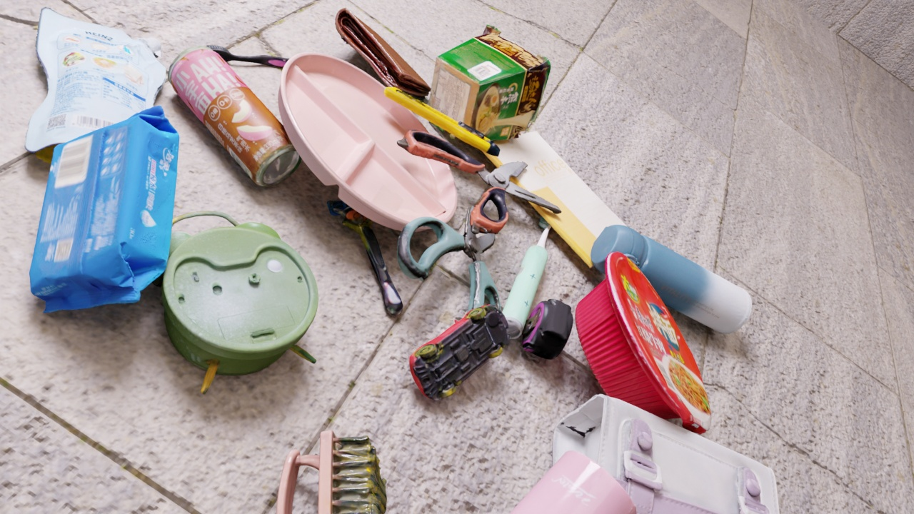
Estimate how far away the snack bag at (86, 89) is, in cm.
60.1
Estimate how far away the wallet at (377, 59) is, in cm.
82.0
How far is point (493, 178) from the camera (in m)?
0.74
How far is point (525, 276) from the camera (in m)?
0.71
